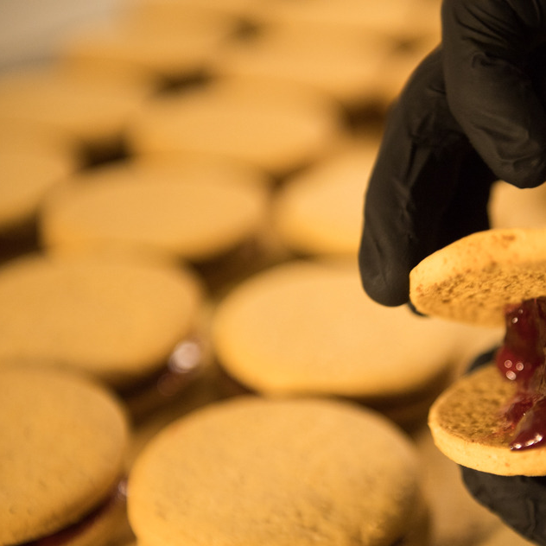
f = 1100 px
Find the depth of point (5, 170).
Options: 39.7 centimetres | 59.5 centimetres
39.7 centimetres
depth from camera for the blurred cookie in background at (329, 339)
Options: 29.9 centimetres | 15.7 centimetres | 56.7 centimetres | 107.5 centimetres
29.9 centimetres
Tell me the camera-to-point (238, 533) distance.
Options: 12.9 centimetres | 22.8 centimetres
22.8 centimetres
